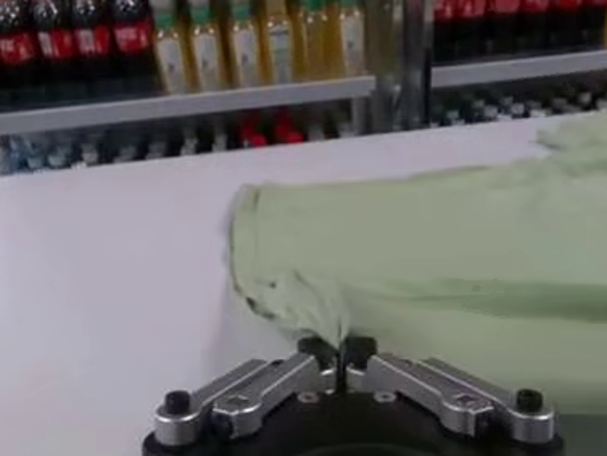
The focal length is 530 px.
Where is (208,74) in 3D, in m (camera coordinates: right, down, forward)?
(-0.192, -0.309, 1.060)

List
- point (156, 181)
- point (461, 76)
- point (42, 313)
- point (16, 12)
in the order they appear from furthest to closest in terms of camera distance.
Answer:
point (461, 76) → point (16, 12) → point (156, 181) → point (42, 313)

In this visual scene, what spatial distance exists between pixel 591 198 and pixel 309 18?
2.496 ft

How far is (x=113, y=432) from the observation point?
278mm

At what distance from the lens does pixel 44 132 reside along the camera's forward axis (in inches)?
49.17

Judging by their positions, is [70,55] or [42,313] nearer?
[42,313]

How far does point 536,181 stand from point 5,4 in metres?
0.966

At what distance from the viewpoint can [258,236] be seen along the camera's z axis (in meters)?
0.419

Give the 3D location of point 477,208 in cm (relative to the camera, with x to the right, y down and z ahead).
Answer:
(14.4, -1.6, 43.7)

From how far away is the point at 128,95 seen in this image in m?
1.061

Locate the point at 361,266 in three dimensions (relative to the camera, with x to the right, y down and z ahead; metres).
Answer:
(0.041, 0.027, 0.378)

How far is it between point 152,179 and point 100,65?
2.003 feet

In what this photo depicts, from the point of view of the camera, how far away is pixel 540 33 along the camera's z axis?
112.0cm

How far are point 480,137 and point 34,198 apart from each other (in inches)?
18.32

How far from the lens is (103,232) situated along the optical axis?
0.450m

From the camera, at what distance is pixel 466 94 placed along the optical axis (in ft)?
4.442

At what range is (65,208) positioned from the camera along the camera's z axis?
491mm

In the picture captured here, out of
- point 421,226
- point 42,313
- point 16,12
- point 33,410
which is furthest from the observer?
point 16,12

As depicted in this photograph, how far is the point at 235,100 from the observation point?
1.070 metres

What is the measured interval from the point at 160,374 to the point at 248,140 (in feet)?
2.957

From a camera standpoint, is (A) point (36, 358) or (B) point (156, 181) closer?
(A) point (36, 358)

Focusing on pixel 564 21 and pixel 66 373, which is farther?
pixel 564 21

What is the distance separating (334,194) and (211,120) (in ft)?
3.044
